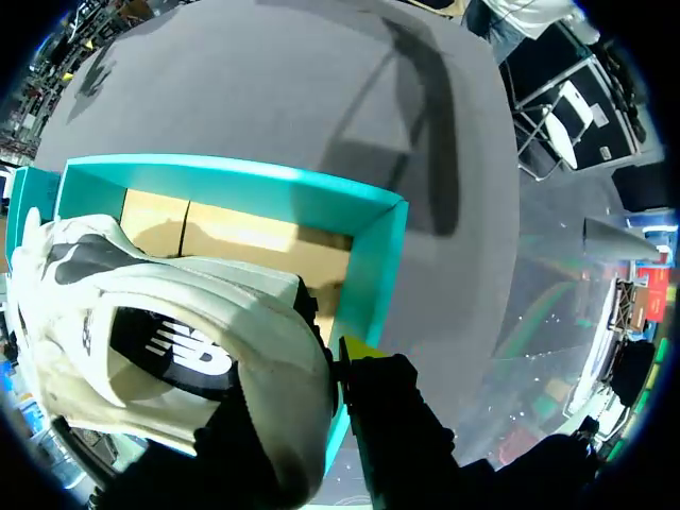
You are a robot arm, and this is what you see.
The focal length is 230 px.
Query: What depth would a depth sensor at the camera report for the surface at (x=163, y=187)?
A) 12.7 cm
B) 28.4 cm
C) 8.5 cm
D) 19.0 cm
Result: D)
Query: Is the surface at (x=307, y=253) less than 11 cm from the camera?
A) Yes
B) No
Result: B)
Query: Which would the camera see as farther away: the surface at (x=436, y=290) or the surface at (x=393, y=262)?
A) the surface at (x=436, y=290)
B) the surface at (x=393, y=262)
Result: A)
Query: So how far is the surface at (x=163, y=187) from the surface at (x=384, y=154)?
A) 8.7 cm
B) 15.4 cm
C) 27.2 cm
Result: C)
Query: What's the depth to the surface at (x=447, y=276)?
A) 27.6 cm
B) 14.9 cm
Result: A)
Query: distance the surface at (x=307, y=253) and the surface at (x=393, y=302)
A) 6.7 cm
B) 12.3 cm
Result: B)
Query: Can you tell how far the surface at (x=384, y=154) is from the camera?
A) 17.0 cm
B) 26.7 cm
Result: B)
